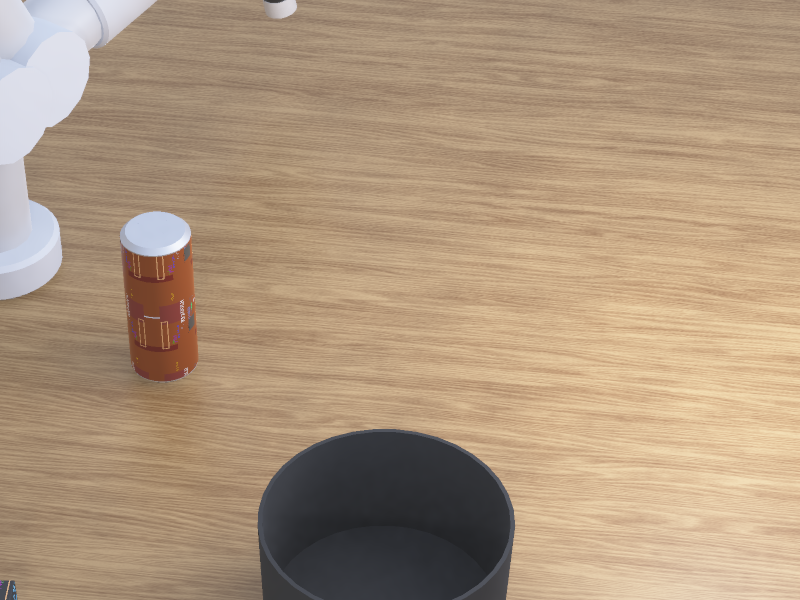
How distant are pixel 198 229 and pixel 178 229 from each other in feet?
0.719

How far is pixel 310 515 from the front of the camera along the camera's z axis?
135.0 cm

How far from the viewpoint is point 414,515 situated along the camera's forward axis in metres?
1.374

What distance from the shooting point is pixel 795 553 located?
1378mm

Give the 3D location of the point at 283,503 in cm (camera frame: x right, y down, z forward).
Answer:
(-8.0, 13.9, 131.4)

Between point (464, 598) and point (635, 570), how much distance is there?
0.195 m

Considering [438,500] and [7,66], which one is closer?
[438,500]

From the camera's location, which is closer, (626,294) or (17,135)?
(17,135)

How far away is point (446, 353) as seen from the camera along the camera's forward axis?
1.537 meters

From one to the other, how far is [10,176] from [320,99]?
37.8 cm

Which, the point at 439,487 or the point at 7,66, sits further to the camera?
the point at 7,66

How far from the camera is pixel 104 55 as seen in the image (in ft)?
6.108

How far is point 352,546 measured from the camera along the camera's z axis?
1.368 metres

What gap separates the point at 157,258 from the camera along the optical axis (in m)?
1.418

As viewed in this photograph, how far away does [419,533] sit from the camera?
138.0 centimetres

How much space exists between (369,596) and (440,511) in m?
0.080

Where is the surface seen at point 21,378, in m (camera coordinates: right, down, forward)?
(-0.297, 0.062, 1.503)

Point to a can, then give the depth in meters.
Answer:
[159,296], 1.441 meters
